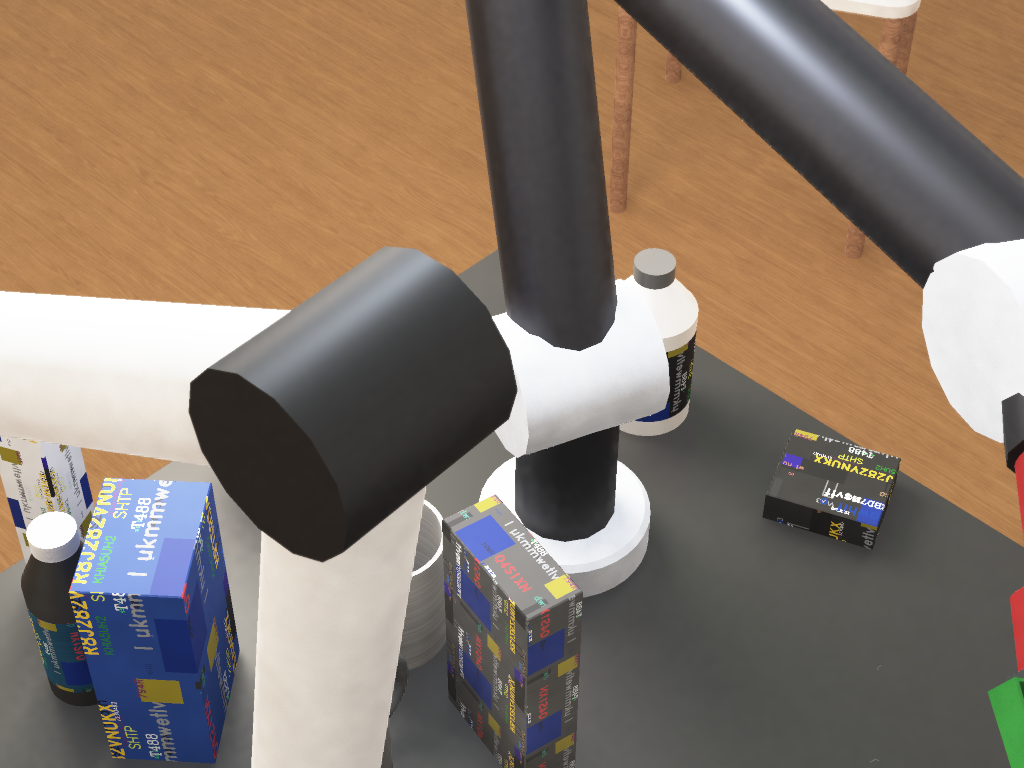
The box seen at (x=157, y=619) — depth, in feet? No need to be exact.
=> 3
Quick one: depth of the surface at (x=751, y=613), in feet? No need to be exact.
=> 4
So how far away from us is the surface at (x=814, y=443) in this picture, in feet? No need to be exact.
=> 4
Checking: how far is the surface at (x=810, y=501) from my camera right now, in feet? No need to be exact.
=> 4
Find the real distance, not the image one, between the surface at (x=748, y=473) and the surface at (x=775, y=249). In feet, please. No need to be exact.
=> 5
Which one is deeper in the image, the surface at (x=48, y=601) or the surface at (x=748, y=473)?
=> surface at (x=748, y=473)
